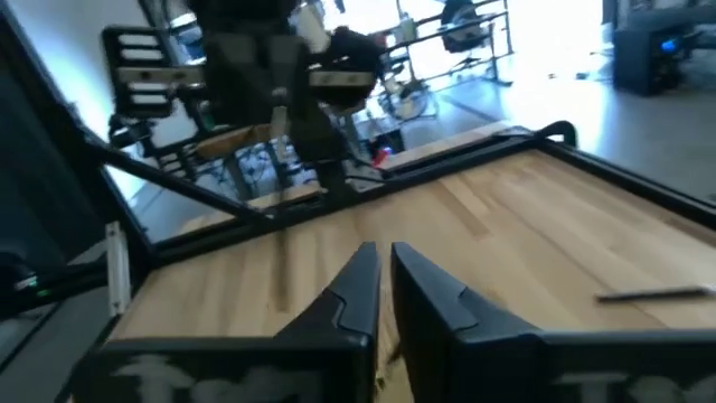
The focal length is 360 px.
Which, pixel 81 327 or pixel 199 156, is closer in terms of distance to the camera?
pixel 199 156

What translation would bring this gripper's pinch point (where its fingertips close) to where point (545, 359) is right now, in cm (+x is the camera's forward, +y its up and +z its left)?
(-7.2, 0.2, -0.9)

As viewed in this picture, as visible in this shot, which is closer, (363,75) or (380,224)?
(363,75)

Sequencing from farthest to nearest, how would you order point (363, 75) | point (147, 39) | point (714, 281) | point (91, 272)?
point (91, 272), point (714, 281), point (363, 75), point (147, 39)

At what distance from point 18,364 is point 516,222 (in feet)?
8.889

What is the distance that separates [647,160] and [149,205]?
13.172 ft

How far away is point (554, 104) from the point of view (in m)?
3.136

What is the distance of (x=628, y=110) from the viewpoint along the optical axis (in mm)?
2630

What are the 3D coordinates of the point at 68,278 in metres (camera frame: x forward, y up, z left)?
(0.665, -0.149, 0.531)

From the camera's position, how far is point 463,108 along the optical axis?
3.734 m

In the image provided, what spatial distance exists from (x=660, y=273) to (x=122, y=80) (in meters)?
0.472

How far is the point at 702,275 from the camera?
326mm

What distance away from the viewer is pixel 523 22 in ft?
13.226

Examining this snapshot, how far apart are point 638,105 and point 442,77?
6.511 feet

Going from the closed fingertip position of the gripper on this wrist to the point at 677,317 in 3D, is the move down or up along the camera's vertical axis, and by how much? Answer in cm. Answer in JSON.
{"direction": "down", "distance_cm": 8.1}

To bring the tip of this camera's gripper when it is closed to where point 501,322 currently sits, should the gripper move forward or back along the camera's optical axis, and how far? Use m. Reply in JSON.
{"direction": "back", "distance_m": 0.047}

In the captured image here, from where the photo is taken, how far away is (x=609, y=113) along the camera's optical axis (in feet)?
8.738

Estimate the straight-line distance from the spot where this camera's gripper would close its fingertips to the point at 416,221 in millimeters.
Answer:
445

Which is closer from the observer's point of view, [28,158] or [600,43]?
[28,158]

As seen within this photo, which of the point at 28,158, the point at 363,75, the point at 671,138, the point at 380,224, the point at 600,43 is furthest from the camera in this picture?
the point at 600,43

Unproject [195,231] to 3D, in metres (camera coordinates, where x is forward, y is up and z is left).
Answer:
(0.692, -0.064, 0.307)

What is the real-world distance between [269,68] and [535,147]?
0.555 meters

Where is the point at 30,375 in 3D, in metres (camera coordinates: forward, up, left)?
(1.867, -0.921, 1.683)

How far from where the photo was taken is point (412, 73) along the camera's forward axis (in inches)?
155.19

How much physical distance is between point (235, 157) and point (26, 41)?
45.24 inches

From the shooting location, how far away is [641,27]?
2.667 meters

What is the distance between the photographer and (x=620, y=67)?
2922 millimetres
